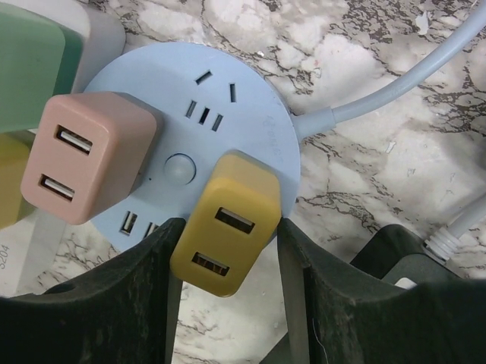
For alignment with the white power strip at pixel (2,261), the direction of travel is left.
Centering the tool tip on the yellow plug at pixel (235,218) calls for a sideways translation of 0.1 in right.
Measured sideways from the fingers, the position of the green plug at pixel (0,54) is 2.6 in left.
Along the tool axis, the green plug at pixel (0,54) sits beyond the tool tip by 0.4 in.
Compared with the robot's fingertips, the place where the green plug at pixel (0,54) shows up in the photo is higher.
